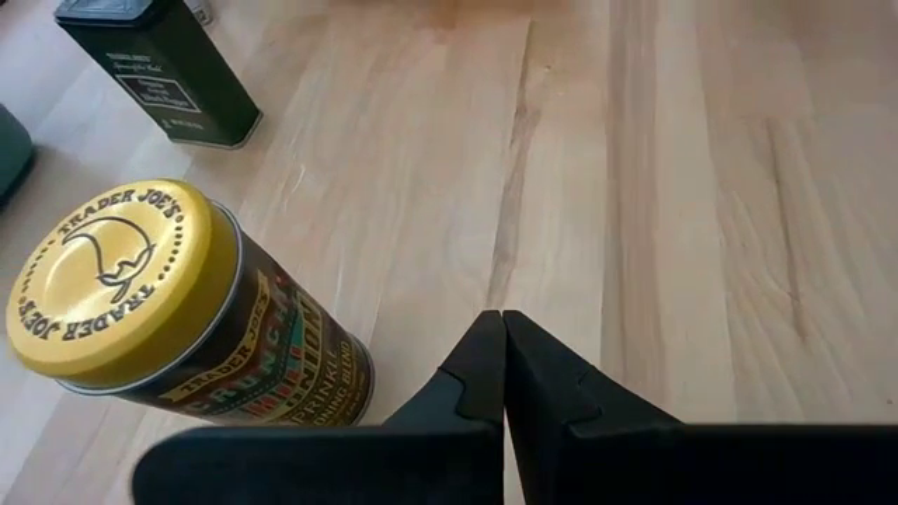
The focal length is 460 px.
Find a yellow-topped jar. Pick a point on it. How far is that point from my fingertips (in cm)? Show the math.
Where the fingertips would meet: at (494, 335), depth ≈ 11.0 cm
Yellow-topped jar: at (160, 316), depth ≈ 8.9 cm
Ahead = object depth - fingertip depth = 8.9 - 11.0 = -2.1 cm
Right of the fingertips ≈ -6.7 cm
Down from the fingertips ≈ -0.7 cm
Distance = √(ahead² + right² + down²) = √((-2.1)² + (-6.7)² + (-0.7)²) = 7.1 cm
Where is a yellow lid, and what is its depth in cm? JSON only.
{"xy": [122, 282], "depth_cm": 9.3}
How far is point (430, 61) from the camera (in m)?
0.277
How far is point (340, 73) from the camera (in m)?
0.285
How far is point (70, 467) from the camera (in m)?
0.188
